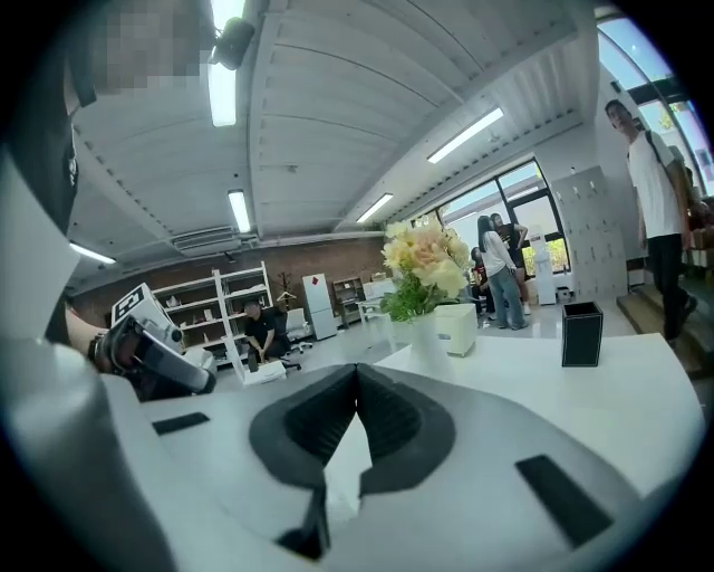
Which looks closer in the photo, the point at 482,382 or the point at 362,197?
the point at 482,382

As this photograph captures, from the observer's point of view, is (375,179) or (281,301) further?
(281,301)

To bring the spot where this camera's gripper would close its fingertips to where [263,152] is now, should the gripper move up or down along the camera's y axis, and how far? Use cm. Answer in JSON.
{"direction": "up", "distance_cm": 166.8}

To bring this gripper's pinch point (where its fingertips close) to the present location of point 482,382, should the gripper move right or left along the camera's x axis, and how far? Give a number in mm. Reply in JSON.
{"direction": "right", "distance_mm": 289}

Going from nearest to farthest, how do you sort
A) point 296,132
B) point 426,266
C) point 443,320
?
point 426,266 → point 443,320 → point 296,132

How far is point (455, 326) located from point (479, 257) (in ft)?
9.31

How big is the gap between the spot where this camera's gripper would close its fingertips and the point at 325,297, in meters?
3.86

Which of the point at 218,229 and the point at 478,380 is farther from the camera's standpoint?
the point at 218,229

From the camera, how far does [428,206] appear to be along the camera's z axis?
3881 mm

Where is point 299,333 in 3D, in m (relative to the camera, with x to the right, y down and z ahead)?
(-1.248, 1.115, 3.529)

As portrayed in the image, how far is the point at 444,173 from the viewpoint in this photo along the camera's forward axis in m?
2.97

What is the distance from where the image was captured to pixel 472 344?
0.46 meters

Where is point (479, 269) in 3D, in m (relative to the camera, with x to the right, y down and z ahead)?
(2.123, -0.229, 2.516)

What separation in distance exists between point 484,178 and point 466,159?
565mm

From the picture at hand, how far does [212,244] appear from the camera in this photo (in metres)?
2.85

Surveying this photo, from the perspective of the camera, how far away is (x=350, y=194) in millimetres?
3202

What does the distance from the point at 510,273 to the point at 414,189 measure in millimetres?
2796

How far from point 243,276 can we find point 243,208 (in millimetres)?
1894

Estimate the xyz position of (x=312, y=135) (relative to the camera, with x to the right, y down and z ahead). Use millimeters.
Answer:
(-520, -1780, 1612)

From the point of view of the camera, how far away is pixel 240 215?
220.8cm

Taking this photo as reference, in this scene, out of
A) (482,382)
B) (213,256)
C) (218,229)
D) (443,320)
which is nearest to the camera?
(482,382)

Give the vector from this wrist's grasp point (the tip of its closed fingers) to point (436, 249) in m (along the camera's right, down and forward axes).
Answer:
(0.112, -0.097, 0.098)

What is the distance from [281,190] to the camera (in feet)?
8.09

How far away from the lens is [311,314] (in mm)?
3704

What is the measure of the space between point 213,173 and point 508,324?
4410mm

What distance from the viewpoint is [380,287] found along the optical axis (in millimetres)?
2318

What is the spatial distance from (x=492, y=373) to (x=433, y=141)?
119.15 inches
